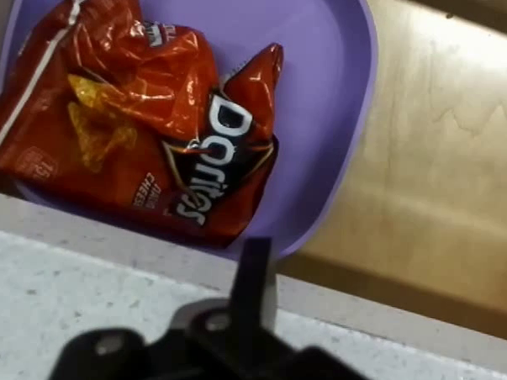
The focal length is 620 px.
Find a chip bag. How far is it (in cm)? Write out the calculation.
Pixel: (119, 126)
Opposite edges: (21, 51), (275, 155)
Size in the image = sqrt((275 - 21)^2 + (155 - 51)^2) = 274 px
True size: about 13.2 cm
Distance = focal length * true size / size in the image = 620 * 13.2 / 274 = 29.9 cm
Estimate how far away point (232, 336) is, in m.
0.112
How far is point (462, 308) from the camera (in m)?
0.383
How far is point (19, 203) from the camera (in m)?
0.226
